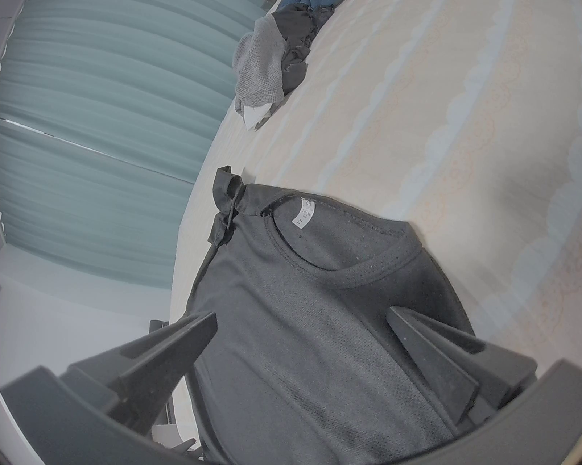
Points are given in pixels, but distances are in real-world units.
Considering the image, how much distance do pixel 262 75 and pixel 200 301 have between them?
0.446m

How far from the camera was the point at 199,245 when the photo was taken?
52.3cm

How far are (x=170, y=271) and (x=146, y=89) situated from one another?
2060 mm

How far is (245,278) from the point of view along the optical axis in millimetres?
220

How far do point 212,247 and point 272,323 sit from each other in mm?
260

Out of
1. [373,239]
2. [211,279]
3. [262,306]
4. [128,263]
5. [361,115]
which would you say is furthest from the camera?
[128,263]

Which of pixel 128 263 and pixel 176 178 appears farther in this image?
pixel 128 263

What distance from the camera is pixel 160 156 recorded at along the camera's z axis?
130.3 cm

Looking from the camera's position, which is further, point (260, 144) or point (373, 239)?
point (260, 144)

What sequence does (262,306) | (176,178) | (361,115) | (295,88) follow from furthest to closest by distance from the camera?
(176,178), (295,88), (262,306), (361,115)

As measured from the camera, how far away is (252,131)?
379mm

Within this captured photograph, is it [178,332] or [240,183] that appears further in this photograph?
[240,183]

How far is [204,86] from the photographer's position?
1.082 meters

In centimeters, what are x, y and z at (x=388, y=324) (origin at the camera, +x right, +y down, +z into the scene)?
(5.1, 4.9, 8.7)

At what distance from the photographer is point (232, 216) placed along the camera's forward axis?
294 mm

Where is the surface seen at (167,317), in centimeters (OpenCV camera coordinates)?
(-157.1, 109.8, 205.3)

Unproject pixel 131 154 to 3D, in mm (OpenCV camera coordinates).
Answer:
(-1323, -611, 1187)

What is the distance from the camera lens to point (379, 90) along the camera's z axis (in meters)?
0.128

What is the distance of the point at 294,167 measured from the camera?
0.681 feet

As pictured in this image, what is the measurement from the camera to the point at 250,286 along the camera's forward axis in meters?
0.205

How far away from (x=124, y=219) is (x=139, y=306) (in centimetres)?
111.4

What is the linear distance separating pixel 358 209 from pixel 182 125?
163.0cm

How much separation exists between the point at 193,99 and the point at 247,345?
160.5cm
